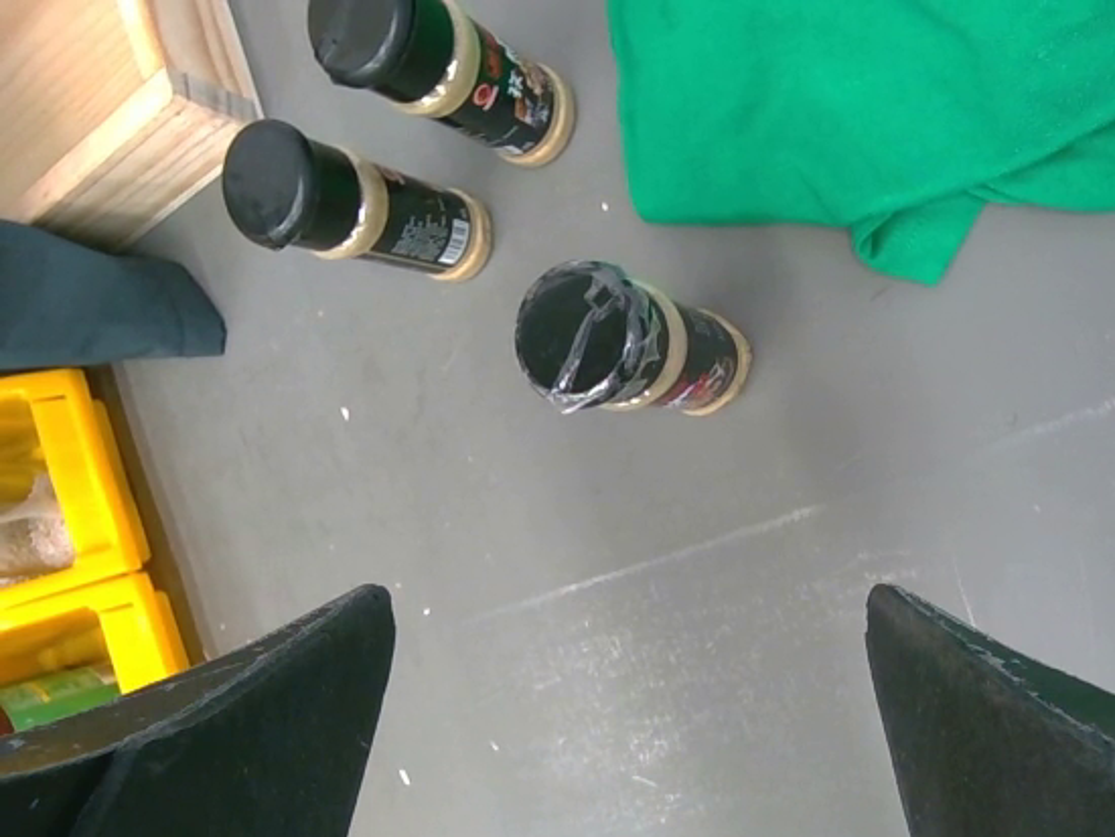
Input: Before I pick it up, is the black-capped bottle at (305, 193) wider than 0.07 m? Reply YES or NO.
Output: NO
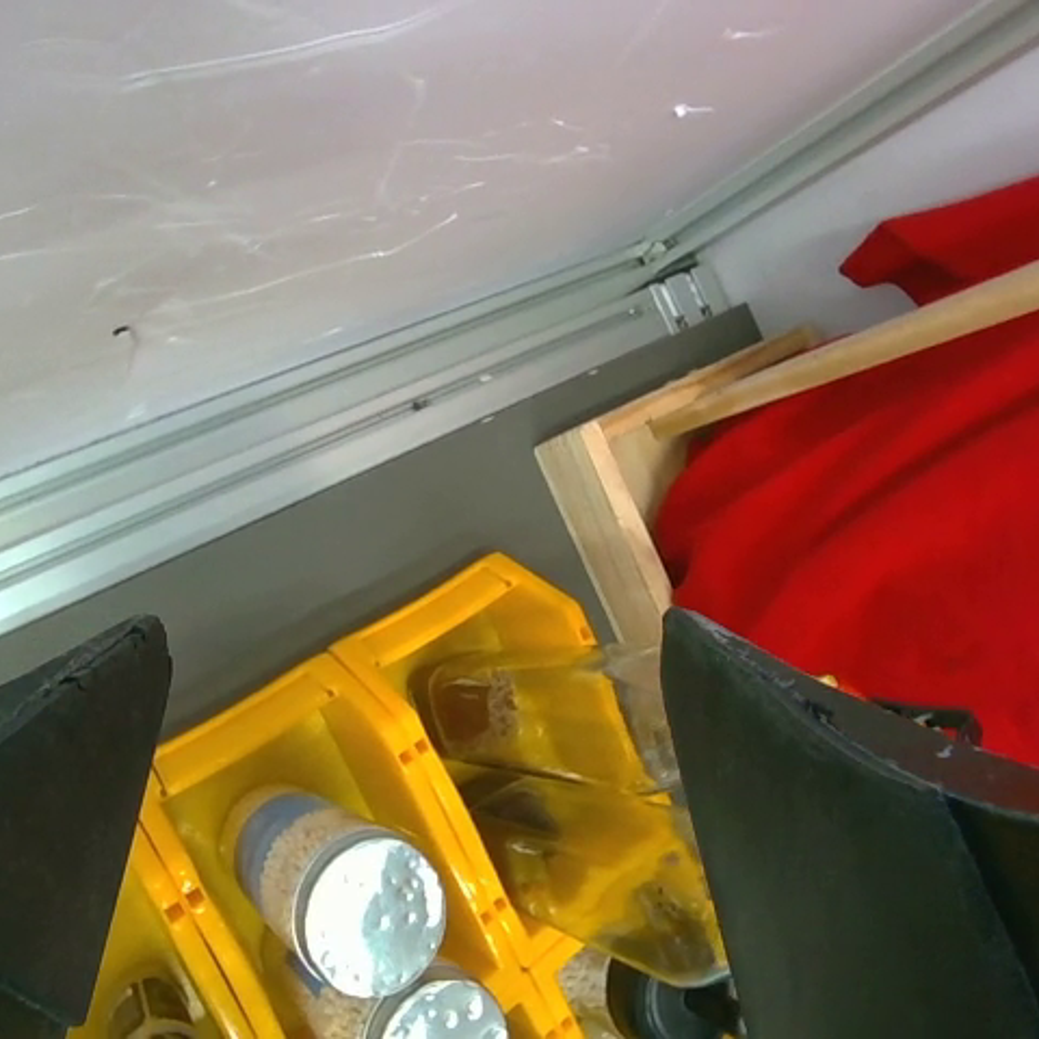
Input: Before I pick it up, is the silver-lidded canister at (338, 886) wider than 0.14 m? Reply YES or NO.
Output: NO
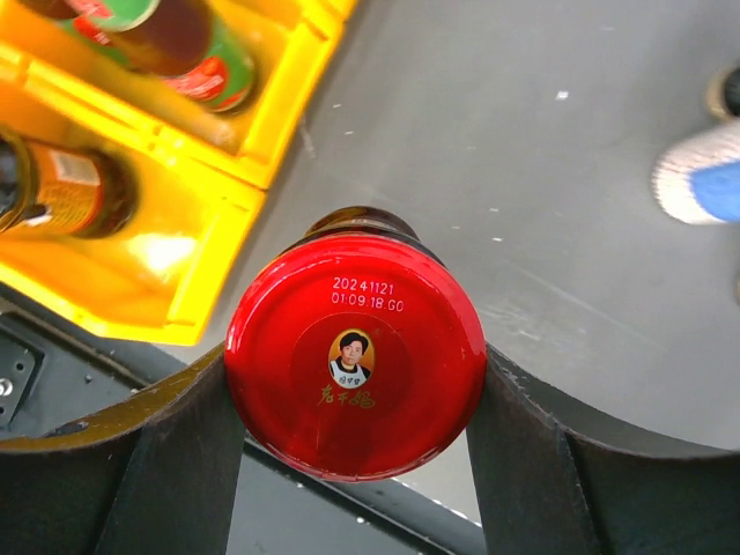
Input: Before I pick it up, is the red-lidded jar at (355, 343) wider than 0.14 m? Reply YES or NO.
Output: NO
